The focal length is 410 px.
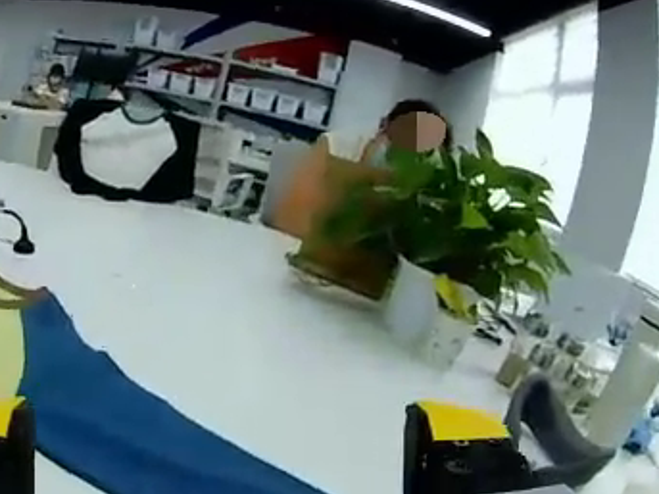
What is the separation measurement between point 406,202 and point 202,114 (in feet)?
15.344

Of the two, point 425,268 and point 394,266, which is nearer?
point 425,268

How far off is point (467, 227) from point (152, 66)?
207.37 inches

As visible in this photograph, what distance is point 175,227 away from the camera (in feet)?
2.891

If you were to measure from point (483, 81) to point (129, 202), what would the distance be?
13.646 ft

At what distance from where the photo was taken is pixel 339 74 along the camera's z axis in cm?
486.7

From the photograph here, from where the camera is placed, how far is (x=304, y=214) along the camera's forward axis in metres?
1.173

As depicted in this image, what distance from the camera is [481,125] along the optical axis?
13.005ft

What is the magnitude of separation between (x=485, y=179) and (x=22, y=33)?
647.1 centimetres

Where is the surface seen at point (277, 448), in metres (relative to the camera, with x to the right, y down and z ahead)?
(-0.038, 0.188, 0.343)

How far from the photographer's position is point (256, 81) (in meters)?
4.760

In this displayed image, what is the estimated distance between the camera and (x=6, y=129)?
2578 mm

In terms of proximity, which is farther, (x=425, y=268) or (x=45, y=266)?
(x=425, y=268)

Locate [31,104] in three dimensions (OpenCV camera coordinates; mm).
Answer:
(-3075, -1531, 3247)

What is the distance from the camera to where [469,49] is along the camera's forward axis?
14.113 ft

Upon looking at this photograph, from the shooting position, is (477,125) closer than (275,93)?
Yes

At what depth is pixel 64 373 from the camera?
31.1cm

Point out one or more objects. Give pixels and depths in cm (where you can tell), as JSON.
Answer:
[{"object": "green leafy potted plant", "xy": [446, 233], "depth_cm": 59.2}, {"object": "bust", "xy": [127, 147], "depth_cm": 108.9}, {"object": "seated person", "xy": [410, 127]}]
